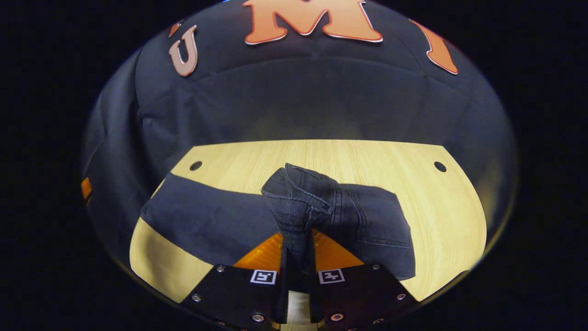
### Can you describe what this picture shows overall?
A wide, rounded fisheye view looks down at a pale wood-grain tabletop with dark denim clothing lying across it, part of it bunched up at the gripper. Dark fabric hangs behind the table, with large orange letters along the top. The gripper's orange and black parts are at the bottom.

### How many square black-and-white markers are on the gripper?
There are two square markers.

### Figure out whether pixel (364, 202) or pixel (385, 250) is nearer the camera.
Pixel (385, 250), it seems.

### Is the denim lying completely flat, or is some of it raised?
Some is bunched up and raised

### How far into the scene is the dark jeans near (303, 202), counting from the camera?
Maybe 17.7 centimetres.

### Need to know if pixel (355, 211) is further from the camera than pixel (223, 82).
no

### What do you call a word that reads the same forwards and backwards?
A palindrome

